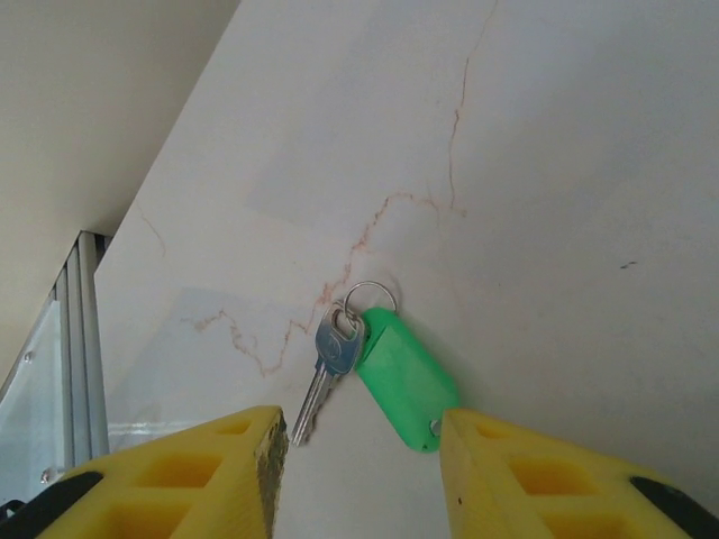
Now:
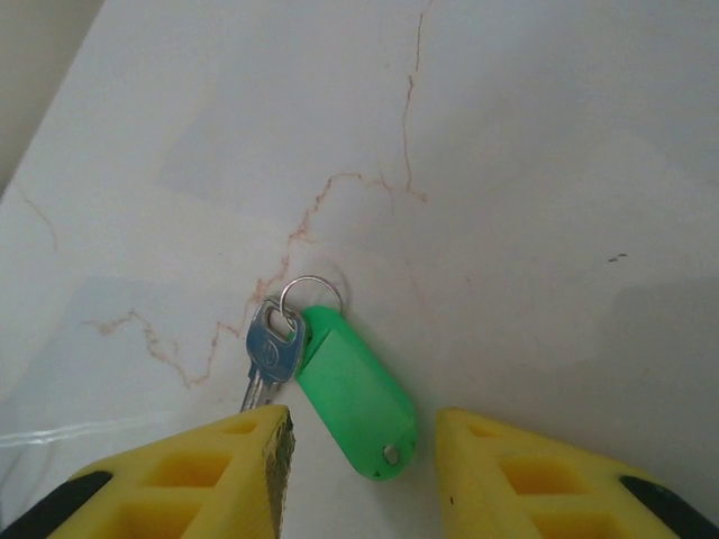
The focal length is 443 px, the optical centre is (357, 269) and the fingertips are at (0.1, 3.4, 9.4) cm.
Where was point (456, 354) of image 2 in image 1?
[489, 347]
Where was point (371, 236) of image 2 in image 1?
[420, 247]
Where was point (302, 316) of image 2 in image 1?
[362, 317]
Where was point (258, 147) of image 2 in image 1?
[329, 173]
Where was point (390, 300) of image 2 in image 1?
[435, 301]
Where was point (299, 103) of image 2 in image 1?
[363, 136]
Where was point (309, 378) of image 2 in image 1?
[367, 369]
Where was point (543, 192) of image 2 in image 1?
[565, 208]
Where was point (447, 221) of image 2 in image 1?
[483, 234]
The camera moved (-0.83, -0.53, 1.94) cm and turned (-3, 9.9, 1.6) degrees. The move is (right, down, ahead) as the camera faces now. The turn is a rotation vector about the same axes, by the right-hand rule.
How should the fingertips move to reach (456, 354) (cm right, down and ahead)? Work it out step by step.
Match in image 1: (489, 347)
Lens distortion: small
Without the rotation = (489, 347) rotated by (3, -9.9, -1.6) degrees = (410, 318)
Parallax in x = 410 - 456 = -46 px
Pixels from centre = 410 - 357 = 53 px
Depth = (focal length * move right - pixels from centre * move ahead) / parallax = (443 * (-0.83) - 53 * 1.94) / (-46) = (-367.69 - 102.82) / (-46) = -470.51 / (-46) = 10.2 cm
Right of the camera = (x - centre x) * depth / focal length = (456 - 357) * 10.2 / 443 = 2.3 cm
Down from the camera = (y - centre y) * depth / focal length = (354 - 269) * 10.2 / 443 = 2.0 cm
From the fingertips = (right, down, depth) - fingertips = (2.3, 2.0, 10.2) - (0.1, 3.4, 9.4) = (2.2, -1.4, 0.8) cm
Between the fingers? maybe
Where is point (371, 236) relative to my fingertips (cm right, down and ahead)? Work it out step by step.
Match in image 1: (420, 247)
Lens distortion: small
Without the rotation = (420, 247) rotated by (3, -9.9, -1.6) degrees = (342, 223)
Parallax in x = 342 - 371 = -29 px
Pixels from centre = 342 - 357 = -15 px
Depth = (focal length * move right - pixels from centre * move ahead) / parallax = (443 * (-0.83) - (-15) * 1.94) / (-29) = (-367.69 - (-29.1)) / (-29) = -338.59 / (-29) = 11.7 cm
Right of the camera = (x - centre x) * depth / focal length = (371 - 357) * 11.7 / 443 = 0.4 cm
Down from the camera = (y - centre y) * depth / focal length = (236 - 269) * 11.7 / 443 = -0.9 cm
From the fingertips = (right, down, depth) - fingertips = (0.4, -0.9, 11.7) - (0.1, 3.4, 9.4) = (0.3, -4.3, 2.3) cm
Between the fingers? no
